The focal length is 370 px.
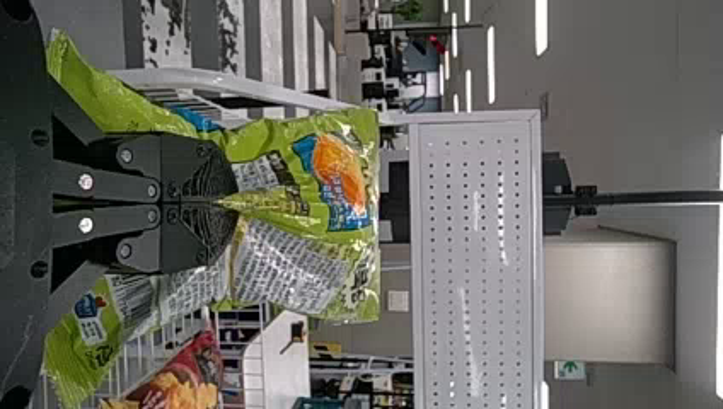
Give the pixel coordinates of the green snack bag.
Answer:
(297, 256)

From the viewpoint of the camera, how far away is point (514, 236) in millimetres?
568

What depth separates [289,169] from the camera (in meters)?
0.21
